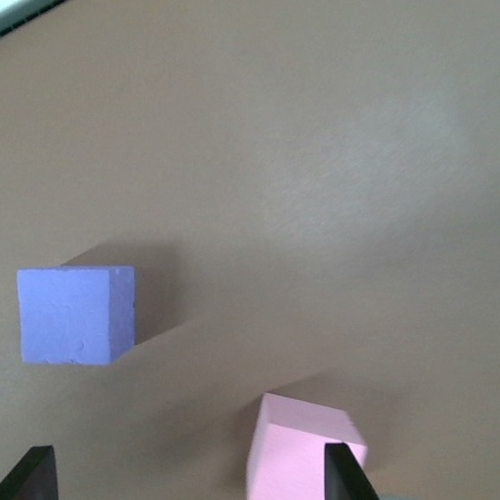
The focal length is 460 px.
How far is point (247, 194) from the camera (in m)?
0.328
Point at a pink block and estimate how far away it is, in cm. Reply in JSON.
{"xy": [293, 428], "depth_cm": 27.7}
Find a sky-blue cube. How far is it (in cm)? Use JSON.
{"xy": [75, 308], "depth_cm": 28.2}
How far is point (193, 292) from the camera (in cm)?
33.7
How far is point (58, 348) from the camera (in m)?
0.288
